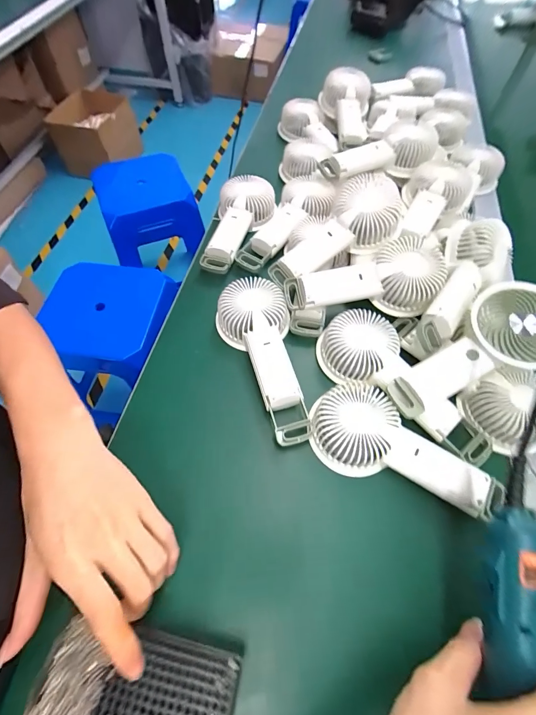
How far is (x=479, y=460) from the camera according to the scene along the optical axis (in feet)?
1.041

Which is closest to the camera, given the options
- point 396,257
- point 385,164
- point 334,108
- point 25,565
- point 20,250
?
point 25,565

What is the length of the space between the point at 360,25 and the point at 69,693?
134.3 cm

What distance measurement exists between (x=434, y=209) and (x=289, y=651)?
1.709 feet

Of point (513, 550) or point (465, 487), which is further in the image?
point (465, 487)

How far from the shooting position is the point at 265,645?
30.9 centimetres

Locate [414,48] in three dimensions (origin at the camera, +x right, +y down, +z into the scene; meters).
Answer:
(0.367, -0.775, 0.830)

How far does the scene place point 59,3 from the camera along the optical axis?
0.934 m

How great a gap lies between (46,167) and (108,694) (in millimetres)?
2264

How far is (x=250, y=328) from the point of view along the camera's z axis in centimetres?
37.2

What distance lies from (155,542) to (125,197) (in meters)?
1.128

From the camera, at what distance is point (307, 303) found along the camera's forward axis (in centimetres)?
37.4

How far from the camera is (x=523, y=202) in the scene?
169.0cm

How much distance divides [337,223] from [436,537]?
0.346m

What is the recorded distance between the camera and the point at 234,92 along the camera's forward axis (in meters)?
2.256

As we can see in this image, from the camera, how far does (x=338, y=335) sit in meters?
0.365

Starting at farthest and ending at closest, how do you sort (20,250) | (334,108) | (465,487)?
1. (20,250)
2. (334,108)
3. (465,487)

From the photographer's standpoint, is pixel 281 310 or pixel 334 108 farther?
pixel 334 108

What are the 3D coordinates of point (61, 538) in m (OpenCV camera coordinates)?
(-0.137, 0.120, 0.219)

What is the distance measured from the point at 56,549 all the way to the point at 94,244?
185.7cm

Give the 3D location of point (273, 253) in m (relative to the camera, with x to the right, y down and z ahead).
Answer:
(0.007, -0.142, 0.452)

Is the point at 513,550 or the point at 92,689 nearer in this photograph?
the point at 513,550

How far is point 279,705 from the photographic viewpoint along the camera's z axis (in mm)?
278
